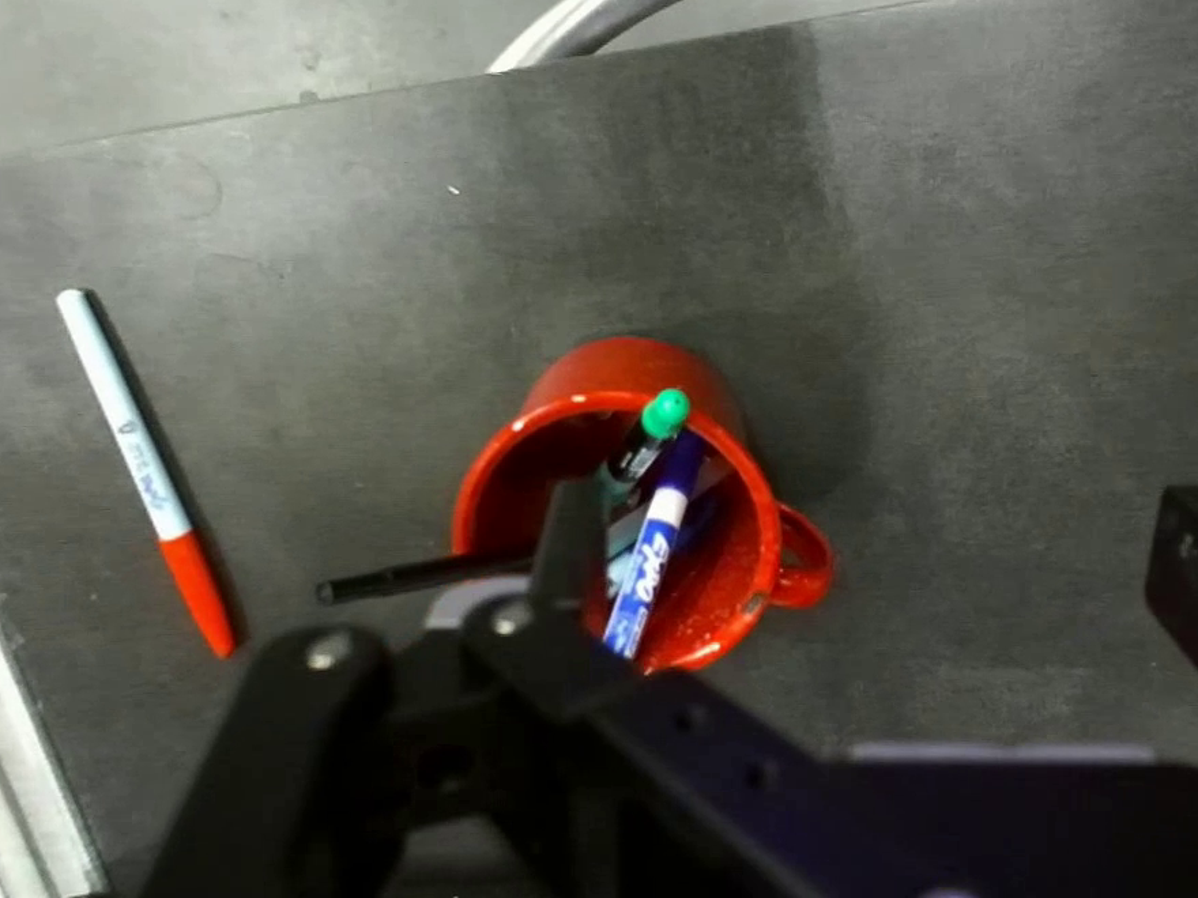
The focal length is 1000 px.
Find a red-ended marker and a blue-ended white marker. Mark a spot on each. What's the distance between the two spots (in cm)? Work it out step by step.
Red-ended marker: pixel (174, 532), depth ≈ 35.9 cm
Blue-ended white marker: pixel (671, 501), depth ≈ 30.7 cm
Difference across the image ≈ 18.1 cm
Depth difference = 35.9 − 30.7 = 5.2 cm
Total distance = √(difference across the image² + depth difference²) = √(18.1² + 5.2²) = 18.8 cm
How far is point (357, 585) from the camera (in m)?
0.241
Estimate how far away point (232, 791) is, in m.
0.086
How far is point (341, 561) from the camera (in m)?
0.373
